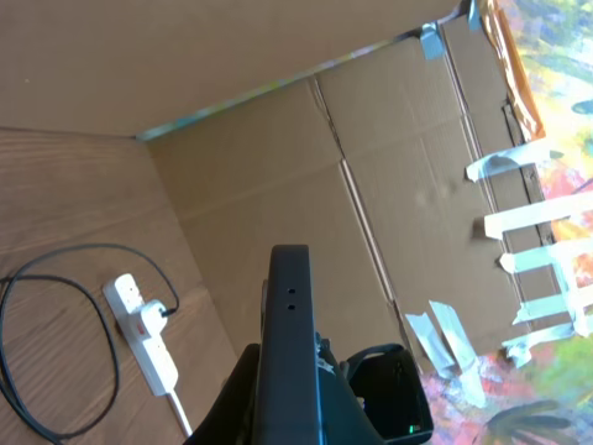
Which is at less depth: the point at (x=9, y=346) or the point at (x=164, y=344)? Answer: the point at (x=9, y=346)
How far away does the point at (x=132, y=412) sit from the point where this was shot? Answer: 589 millimeters
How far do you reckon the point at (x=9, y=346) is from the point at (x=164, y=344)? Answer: 330 millimeters
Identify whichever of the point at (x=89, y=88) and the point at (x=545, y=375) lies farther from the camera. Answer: the point at (x=545, y=375)
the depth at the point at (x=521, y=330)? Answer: 1031 millimeters
